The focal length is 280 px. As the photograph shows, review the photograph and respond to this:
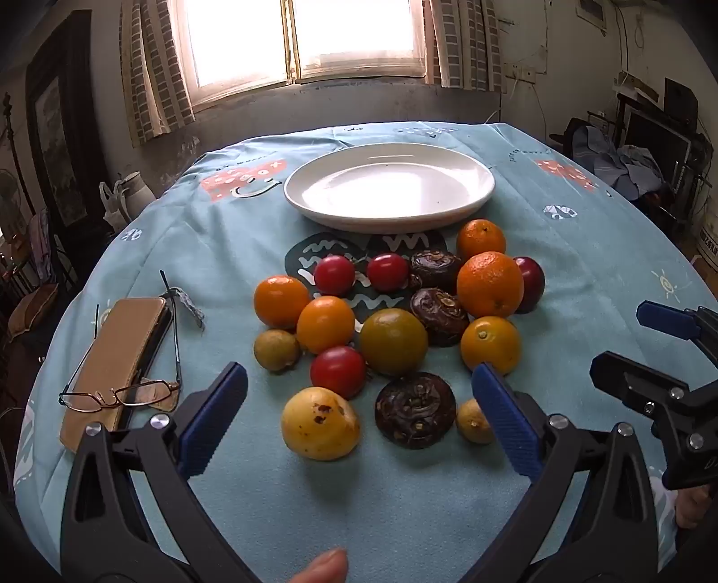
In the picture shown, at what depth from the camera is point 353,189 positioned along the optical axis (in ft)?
1.11

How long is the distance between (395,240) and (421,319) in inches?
4.36

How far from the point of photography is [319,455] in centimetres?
11.0

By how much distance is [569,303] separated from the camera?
177 millimetres

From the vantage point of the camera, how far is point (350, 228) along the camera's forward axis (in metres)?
0.25

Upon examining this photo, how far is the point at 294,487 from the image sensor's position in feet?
0.36

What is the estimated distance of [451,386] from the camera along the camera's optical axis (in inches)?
5.81

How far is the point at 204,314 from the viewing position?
0.20 meters

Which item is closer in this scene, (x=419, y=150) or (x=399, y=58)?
(x=419, y=150)

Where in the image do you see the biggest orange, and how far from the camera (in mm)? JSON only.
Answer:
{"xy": [490, 284], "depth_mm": 153}

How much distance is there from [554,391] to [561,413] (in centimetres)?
1.6

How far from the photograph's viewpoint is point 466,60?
0.70 m

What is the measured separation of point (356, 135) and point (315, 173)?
278 mm

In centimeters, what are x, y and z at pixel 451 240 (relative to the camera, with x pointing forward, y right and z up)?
(24.7, 8.6, 4.2)

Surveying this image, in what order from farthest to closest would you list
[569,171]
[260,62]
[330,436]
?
[260,62], [569,171], [330,436]

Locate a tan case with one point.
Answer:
(115, 359)

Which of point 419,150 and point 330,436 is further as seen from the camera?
point 419,150

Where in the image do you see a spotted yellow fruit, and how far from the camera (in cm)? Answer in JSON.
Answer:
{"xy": [320, 423], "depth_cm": 11.1}

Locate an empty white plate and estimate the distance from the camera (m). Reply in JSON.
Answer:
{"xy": [389, 186], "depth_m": 0.338}

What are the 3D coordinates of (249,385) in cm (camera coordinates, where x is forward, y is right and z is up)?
(15.9, -7.0, -6.5)

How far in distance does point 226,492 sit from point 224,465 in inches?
0.66
